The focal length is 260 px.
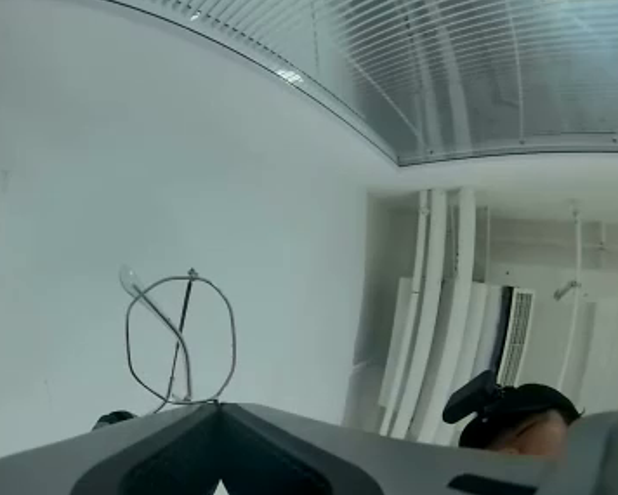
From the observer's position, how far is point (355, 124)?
0.879m

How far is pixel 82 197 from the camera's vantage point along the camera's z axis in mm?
429

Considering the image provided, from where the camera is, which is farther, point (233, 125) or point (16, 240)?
point (233, 125)

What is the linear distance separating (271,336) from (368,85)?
84.8 centimetres

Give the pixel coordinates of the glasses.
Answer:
(181, 339)

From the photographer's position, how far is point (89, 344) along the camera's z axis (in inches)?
16.67

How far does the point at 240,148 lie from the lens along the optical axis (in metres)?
0.804

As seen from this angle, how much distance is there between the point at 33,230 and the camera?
1.128 ft

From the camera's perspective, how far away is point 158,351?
1.848 ft

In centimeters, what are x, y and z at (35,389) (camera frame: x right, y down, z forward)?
(-56.4, 30.6, 31.0)

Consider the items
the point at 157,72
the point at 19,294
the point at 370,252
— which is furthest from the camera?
the point at 370,252

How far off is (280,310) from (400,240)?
1.115 m

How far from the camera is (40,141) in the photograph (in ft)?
1.127

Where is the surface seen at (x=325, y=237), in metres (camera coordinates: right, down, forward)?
(0.073, -0.046, 1.181)

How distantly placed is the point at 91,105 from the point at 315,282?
38.38 inches

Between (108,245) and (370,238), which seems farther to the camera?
(370,238)

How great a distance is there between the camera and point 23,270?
322mm

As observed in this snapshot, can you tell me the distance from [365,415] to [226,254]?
1.523 m
